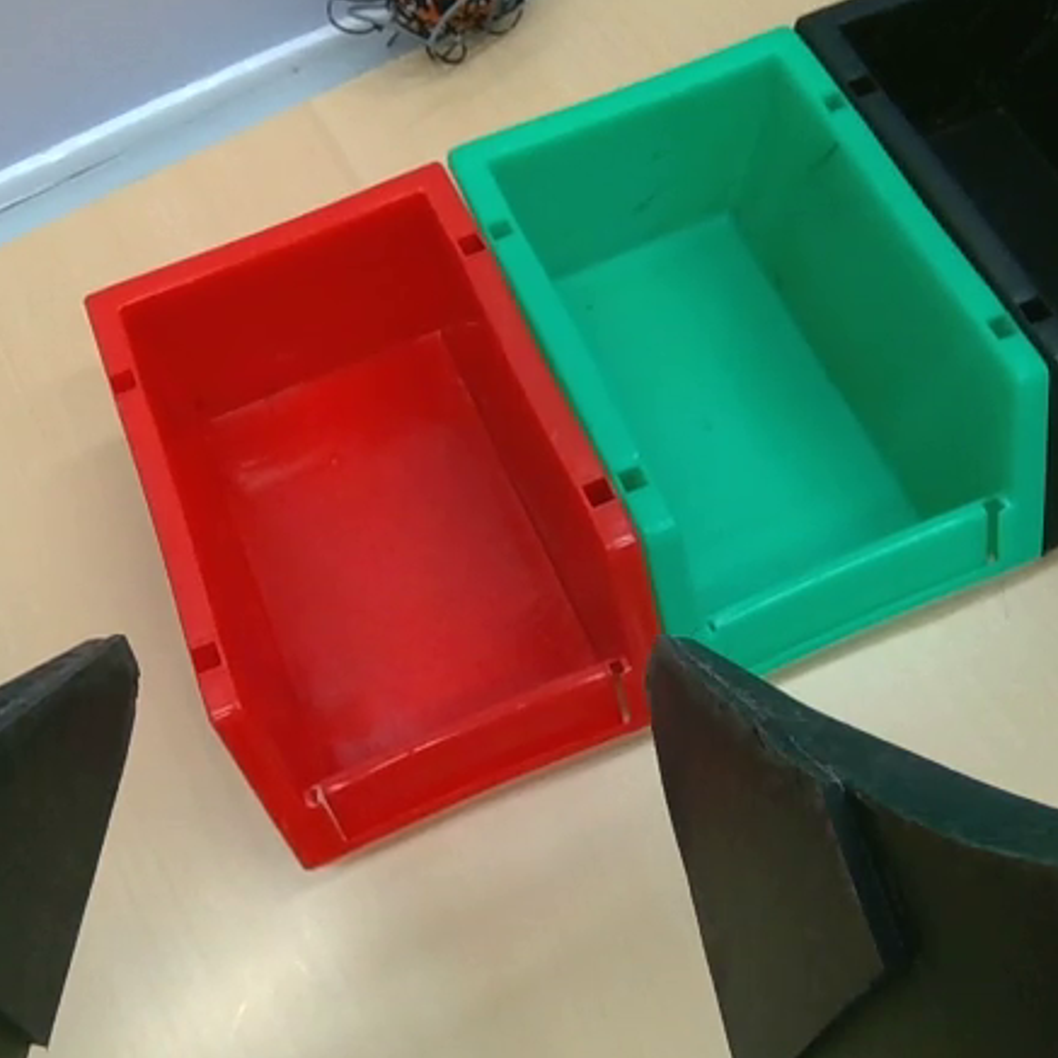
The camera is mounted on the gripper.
Q1. Verify: width of the green bin near (802, 386) > 0.05 m?
1: Yes
2: No
A1. 1

Q2. The green bin near (802, 386) length?
1: 0.31 m
2: 0.11 m
3: 0.18 m
A2. 3

Q3. How long would a straight line from the green bin near (802, 386) to the black bin near (1025, 83) be?
1: 0.04 m
2: 0.15 m
3: 0.08 m
4: 0.02 m
A3. 2

